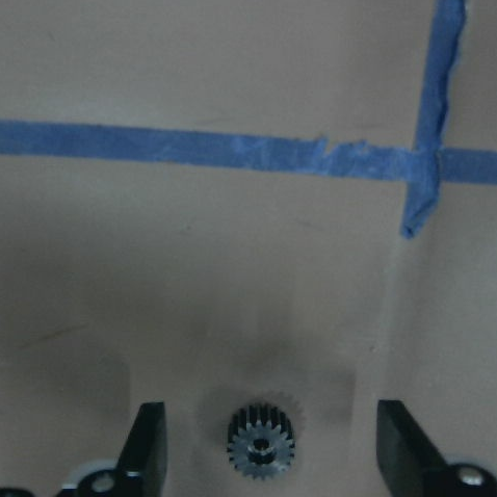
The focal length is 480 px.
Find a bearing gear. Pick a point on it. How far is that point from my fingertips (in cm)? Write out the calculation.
Where the fingertips would meet: pixel (269, 421), depth ≈ 16.0 cm
Bearing gear: pixel (261, 435), depth ≈ 15.5 cm
Ahead = object depth - fingertip depth = 15.5 - 16.0 = -0.5 cm
Right of the fingertips ≈ -0.3 cm
Down from the fingertips ≈ 0.2 cm
Distance = √(ahead² + right² + down²) = √((-0.5)² + (-0.3)² + 0.2²) = 0.6 cm
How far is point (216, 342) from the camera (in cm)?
15.6
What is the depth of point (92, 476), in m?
0.11
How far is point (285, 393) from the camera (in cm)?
16.0
